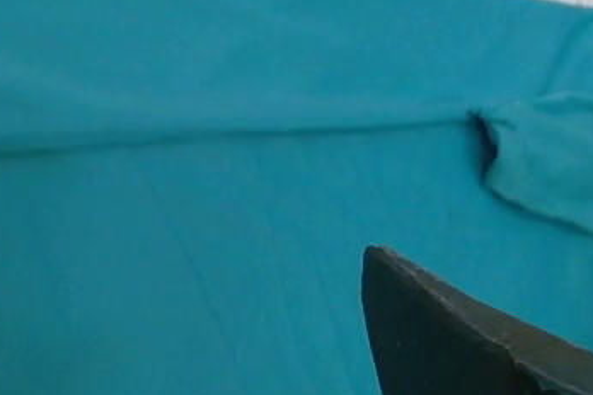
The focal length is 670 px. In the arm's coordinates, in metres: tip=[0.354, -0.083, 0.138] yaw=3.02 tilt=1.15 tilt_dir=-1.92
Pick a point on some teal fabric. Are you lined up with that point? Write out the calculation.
Teal fabric: pixel (167, 126)
Going straight down, the gripper lands at: (32, 286)
Error right in the picture ≈ 0.056 m
Error up in the picture ≈ 0.071 m
Picture right, in the arm's axes = (cos(yaw), sin(yaw)) = (cos(3.02), sin(3.02)) = (-0.993, 0.121)
Picture up, in the arm's axes = (-sin(yaw), cos(yaw)) = (-0.121, -0.993)
Move = error right × picture right + error up × picture up = 0.056 × (-0.993, 0.121) + 0.071 × (-0.121, -0.993) = (-0.064, -0.064) m
Target = tip + move = (0.354, -0.083) + (-0.064, -0.064) = (0.290, -0.147) m
Length of the move = √((-0.064)² + (-0.064)²) = 0.091 m
Lined up (within 0.02 m)? 0.091 ≥ 0.02, so no
